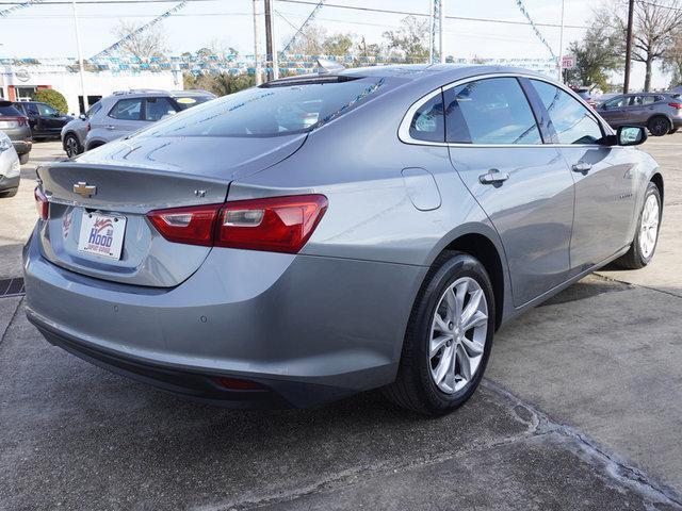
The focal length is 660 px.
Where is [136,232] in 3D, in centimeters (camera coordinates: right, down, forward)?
(-74, -8, 241)

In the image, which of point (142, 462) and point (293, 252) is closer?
point (293, 252)

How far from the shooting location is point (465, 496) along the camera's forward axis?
93.7 inches

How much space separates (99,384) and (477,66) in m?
2.55

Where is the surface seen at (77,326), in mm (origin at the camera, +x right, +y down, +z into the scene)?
(-1023, 275, 2576)

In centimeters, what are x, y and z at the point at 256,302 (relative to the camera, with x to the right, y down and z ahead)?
(-28, 16, 219)

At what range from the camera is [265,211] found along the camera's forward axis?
222cm

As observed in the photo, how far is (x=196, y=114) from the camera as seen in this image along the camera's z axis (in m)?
3.40

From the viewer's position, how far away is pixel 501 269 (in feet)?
10.5

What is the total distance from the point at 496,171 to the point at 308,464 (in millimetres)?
1574

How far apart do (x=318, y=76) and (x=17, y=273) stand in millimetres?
3570

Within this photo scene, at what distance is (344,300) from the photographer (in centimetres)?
237

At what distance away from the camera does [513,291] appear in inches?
131

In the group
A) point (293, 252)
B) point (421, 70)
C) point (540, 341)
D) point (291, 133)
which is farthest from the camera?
point (540, 341)

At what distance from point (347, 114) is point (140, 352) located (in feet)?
4.04

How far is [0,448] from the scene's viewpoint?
280cm

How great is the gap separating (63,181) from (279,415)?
4.54ft

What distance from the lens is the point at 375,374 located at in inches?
100.0

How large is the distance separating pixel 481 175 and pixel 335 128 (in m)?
0.79

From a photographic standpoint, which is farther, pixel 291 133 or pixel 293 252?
pixel 291 133

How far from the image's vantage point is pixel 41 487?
251 cm

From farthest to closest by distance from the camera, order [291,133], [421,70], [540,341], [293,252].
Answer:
1. [540,341]
2. [421,70]
3. [291,133]
4. [293,252]
